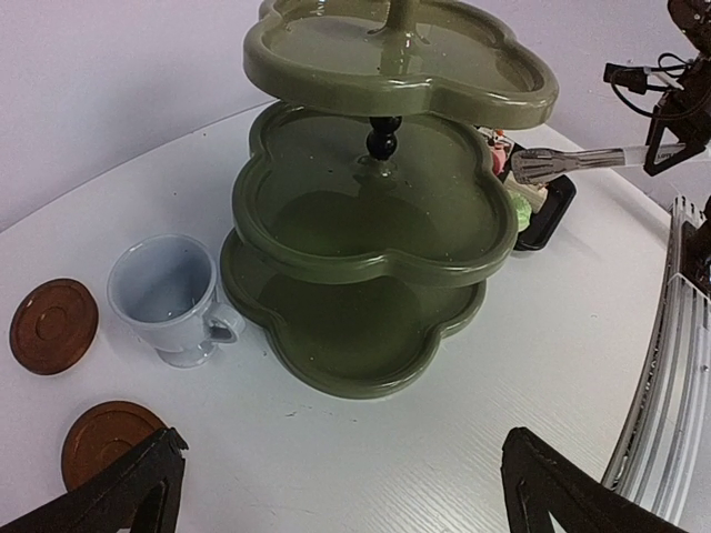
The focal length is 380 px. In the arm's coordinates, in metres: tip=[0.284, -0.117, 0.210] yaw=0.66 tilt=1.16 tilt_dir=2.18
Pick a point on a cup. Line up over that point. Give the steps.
Cup: pixel (167, 294)
Spot straight below the gripper: (315, 504)
Offset right in the picture: about -0.141 m
Offset up in the picture: about 0.160 m
Picture right, in the arm's axes = (cos(yaw), sin(yaw)) = (cos(0.66), sin(0.66)) = (0.790, 0.613)
Picture up, in the arm's axes = (-sin(yaw), cos(yaw)) = (-0.613, 0.790)
Move = offset right * picture right + offset up * picture up = -0.141 * (0.790, 0.613) + 0.160 * (-0.613, 0.790) = (-0.209, 0.040) m
Goal = tip + move = (0.284, -0.117) + (-0.209, 0.040) = (0.075, -0.077) m
Length of the move = sqrt((-0.209)^2 + 0.040^2) = 0.213 m
Already lined up (within 0.02 m)? 0.213 >= 0.02, so no
